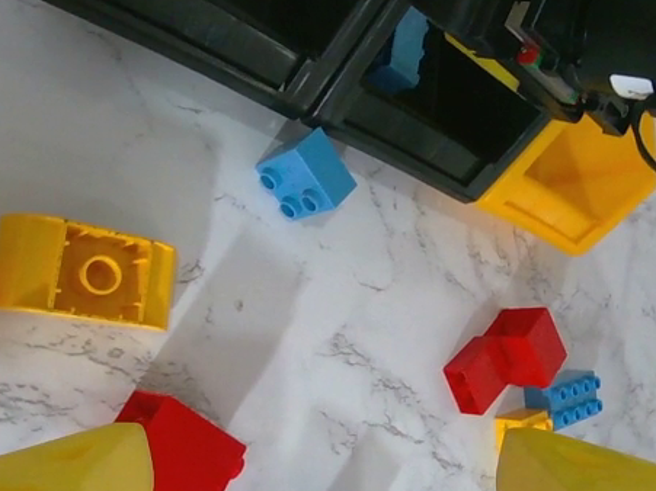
If the photo were rotated 180 degrees, would the long blue lego at x=572, y=403 be to the right or left of the red lego at x=197, y=458?
Answer: left
If you walked around to the far side and faced the camera, would the red lego at x=197, y=458 be on your left or right relative to the blue brick at x=307, y=175?
Answer: right
A scanner reads this picture one horizontal line at a time, beginning with the bottom line. Which of the red lego at x=197, y=458 or the blue brick at x=307, y=175 does it reach first?
Answer: the red lego
Zoomed in at the top of this image and scrolling down, which of the blue brick at x=307, y=175 or the red lego at x=197, y=458 comes into view first?
Answer: the blue brick
Does dragging the long blue lego at x=572, y=403 leftward take it away from the middle of the image?
Answer: no
